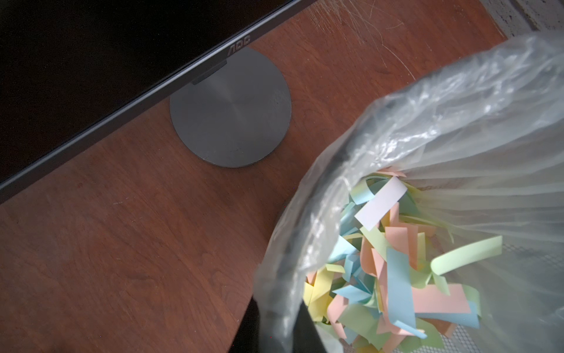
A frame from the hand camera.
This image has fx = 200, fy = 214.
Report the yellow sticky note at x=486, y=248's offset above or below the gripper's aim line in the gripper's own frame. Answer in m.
0.028 down
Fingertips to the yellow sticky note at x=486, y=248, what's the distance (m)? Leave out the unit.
0.174
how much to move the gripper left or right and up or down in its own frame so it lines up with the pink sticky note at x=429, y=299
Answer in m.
0.122 right, 0.066 down
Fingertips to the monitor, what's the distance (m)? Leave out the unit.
0.161
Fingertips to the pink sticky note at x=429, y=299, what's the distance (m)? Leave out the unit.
0.144
